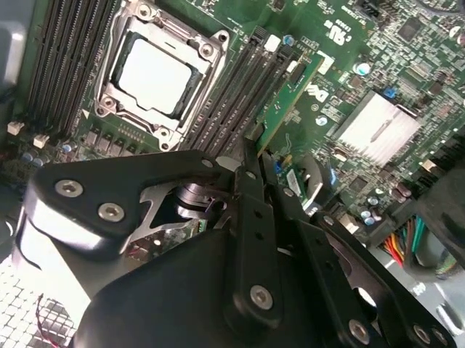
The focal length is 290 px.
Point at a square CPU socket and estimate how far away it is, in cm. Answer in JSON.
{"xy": [157, 73], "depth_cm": 20.1}
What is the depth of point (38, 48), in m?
0.20
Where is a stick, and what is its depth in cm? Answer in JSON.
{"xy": [287, 101], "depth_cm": 15.6}
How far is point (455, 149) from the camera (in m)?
0.21
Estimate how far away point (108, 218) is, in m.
0.07
